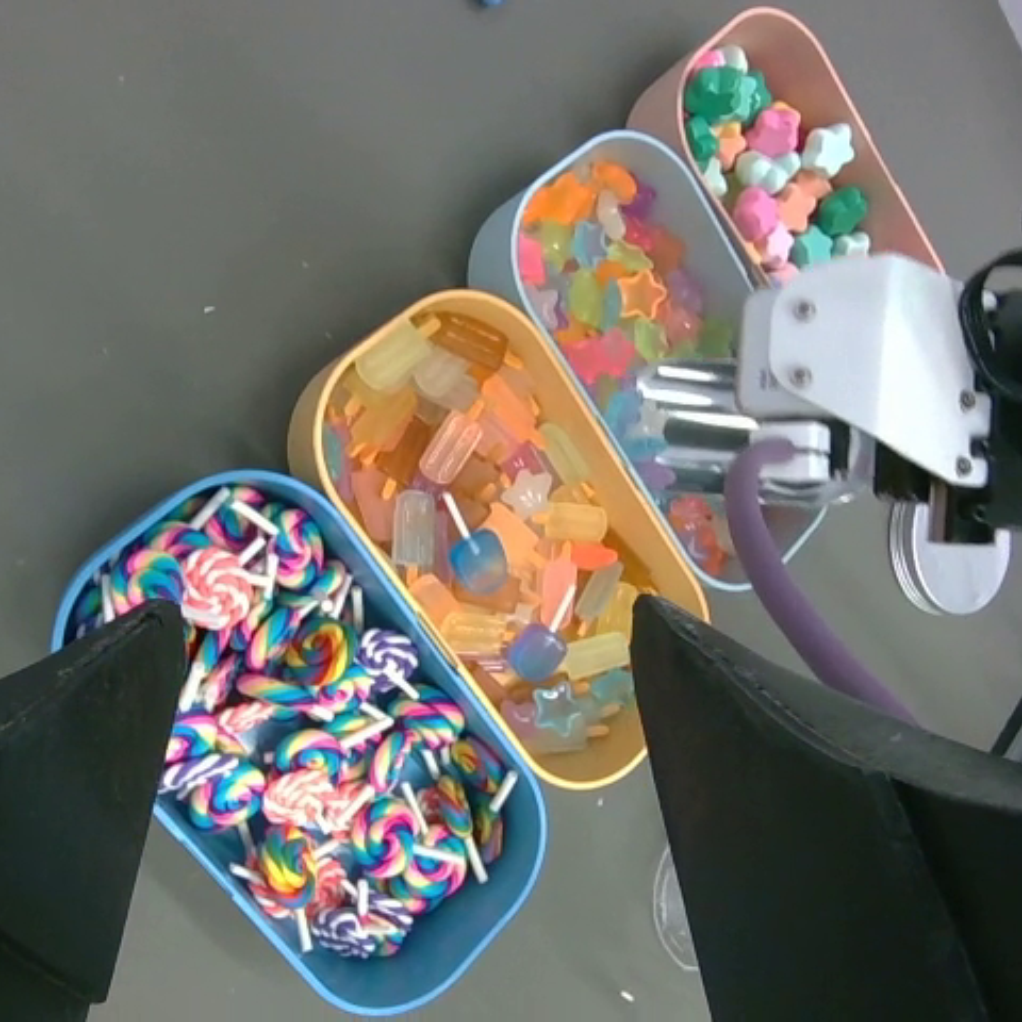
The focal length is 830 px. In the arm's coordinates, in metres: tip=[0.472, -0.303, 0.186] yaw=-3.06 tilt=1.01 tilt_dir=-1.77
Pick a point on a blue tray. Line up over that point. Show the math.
Blue tray: at (446, 937)
Where the gripper would land: (254, 601)
Gap right in the image ≈ 0.075 m
Gap up in the image ≈ -0.124 m
Image right, in the arm's axes = (cos(yaw), sin(yaw)) = (cos(-3.06), sin(-3.06)) = (-0.997, -0.082)
Image up, in the arm's axes = (-sin(yaw), cos(yaw)) = (0.082, -0.997)
Move = gap right * image right + gap up * image up = 0.075 * (-0.997, -0.082) + (-0.124) * (0.082, -0.997) = (-0.085, 0.117) m
New position = tip + move = (0.472, -0.303) + (-0.085, 0.117) = (0.387, -0.186) m
Length of the move = sqrt((-0.085)^2 + 0.117^2) = 0.145 m
Lined up before moving (within 0.02 m)? 0.145 >= 0.02, so no
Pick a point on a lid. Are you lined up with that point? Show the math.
Lid: at (944, 575)
Where the gripper would land: (254, 601)
Gap right in the image ≈ 0.389 m
Gap up in the image ≈ 0.006 m
Image right, in the arm's axes = (cos(yaw), sin(yaw)) = (cos(-3.06), sin(-3.06)) = (-0.997, -0.082)
Image up, in the arm's axes = (-sin(yaw), cos(yaw)) = (0.082, -0.997)
Move = gap right * image right + gap up * image up = 0.389 * (-0.997, -0.082) + 0.006 * (0.082, -0.997) = (-0.387, -0.038) m
New position = tip + move = (0.472, -0.303) + (-0.387, -0.038) = (0.085, -0.341) m
Length of the move = sqrt((-0.387)^2 + (-0.038)^2) = 0.389 m
Lined up (within 0.02 m)? 0.389 >= 0.02, so no
